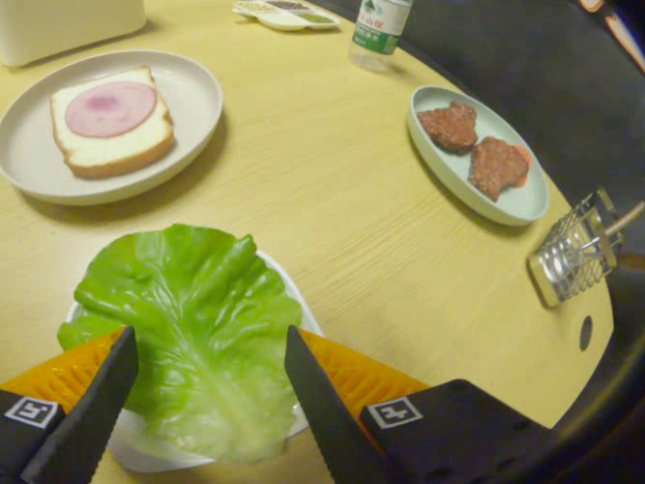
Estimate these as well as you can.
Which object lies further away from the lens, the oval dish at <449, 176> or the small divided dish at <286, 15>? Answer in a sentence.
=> Of the oval dish at <449, 176> and the small divided dish at <286, 15>, the more distant from the viewpoint is the small divided dish.
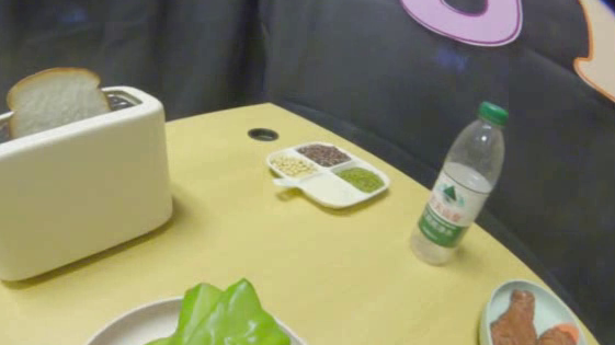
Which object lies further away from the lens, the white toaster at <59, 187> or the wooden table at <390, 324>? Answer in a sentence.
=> Of the white toaster at <59, 187> and the wooden table at <390, 324>, the more distant from the viewpoint is the wooden table.
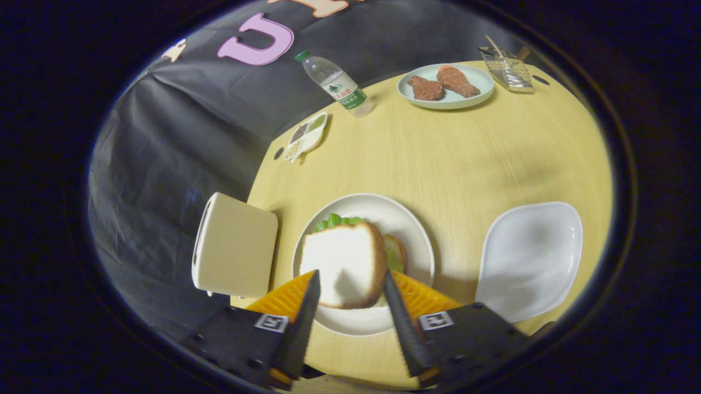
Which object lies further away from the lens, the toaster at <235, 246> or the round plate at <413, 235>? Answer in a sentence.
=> Of the toaster at <235, 246> and the round plate at <413, 235>, the more distant from the viewpoint is the toaster.
